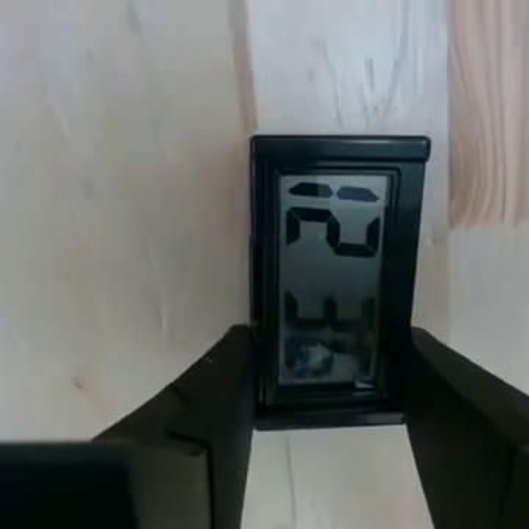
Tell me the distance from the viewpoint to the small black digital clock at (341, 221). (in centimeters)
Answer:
9.8 cm.
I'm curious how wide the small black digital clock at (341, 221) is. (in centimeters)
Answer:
3.4 cm.
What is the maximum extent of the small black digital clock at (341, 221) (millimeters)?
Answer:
61 mm.
